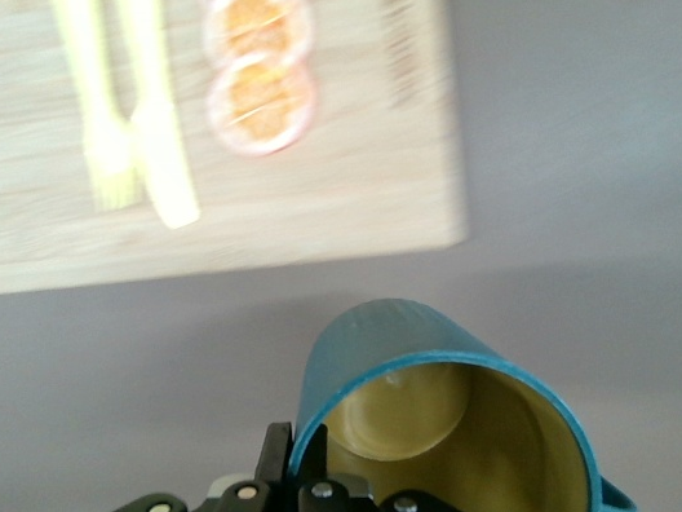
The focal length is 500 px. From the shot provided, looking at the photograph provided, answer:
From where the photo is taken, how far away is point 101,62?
30.7 centimetres

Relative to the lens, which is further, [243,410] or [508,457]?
[243,410]

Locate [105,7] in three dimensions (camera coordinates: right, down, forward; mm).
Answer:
(-144, -152, 304)

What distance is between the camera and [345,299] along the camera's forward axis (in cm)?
32.1

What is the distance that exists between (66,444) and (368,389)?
26.3cm

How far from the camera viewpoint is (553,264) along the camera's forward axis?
312mm

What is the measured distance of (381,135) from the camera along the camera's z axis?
29.7 cm

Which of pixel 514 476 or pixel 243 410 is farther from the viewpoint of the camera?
pixel 243 410

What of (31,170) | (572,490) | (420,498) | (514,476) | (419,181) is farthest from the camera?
(31,170)

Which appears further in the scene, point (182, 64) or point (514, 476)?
point (182, 64)

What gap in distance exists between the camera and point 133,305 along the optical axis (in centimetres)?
33.3

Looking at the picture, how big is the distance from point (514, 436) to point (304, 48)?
236 millimetres

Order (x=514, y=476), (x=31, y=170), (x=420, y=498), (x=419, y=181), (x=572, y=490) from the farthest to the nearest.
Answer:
1. (x=31, y=170)
2. (x=419, y=181)
3. (x=514, y=476)
4. (x=572, y=490)
5. (x=420, y=498)

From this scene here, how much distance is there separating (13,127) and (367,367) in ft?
1.015

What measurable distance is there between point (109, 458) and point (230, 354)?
0.395 ft

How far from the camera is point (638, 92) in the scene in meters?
0.300

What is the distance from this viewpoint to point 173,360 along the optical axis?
335 millimetres

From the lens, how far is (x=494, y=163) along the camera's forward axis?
0.310 metres

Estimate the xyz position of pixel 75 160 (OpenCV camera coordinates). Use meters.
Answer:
(-0.170, -0.061, 0.316)

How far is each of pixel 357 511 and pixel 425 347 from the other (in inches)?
1.72

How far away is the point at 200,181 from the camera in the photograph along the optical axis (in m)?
0.310

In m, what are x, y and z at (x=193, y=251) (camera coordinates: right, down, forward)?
(-0.095, -0.003, 0.318)

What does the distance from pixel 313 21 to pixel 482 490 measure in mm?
259
